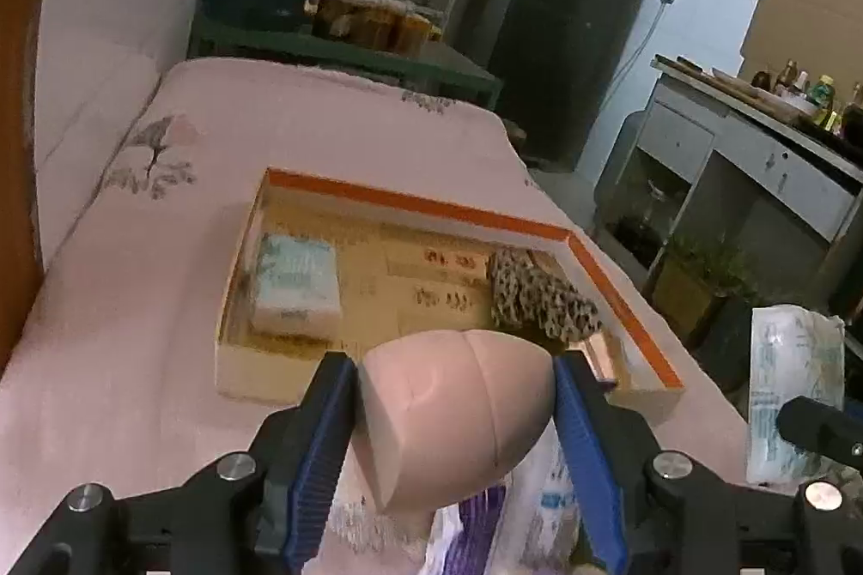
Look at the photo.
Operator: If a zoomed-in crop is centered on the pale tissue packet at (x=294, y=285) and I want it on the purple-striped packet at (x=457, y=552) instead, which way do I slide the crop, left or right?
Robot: Right
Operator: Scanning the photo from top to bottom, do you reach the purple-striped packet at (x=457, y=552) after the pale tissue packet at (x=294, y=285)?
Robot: Yes
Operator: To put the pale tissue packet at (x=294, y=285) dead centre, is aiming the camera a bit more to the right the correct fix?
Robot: No
